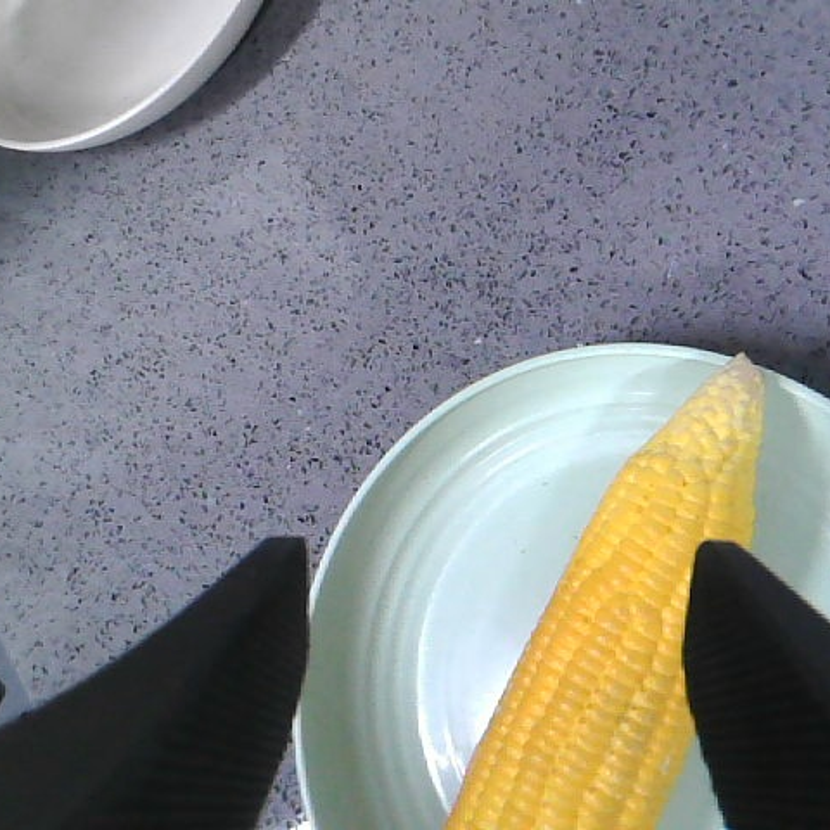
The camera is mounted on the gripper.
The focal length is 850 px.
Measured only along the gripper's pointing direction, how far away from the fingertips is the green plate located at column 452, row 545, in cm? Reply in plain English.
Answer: The green plate located at column 452, row 545 lies ahead of the gripper tips, along the gripper axis, by 12.6 cm.
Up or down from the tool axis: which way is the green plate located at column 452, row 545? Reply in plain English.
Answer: In the gripper's own frame, pointing straight at the green plate located at column 452, row 545 requires the gripper to move down.
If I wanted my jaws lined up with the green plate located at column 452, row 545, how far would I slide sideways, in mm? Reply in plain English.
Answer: The side offset from the fingertips to the green plate located at column 452, row 545 works out to 15 mm left.
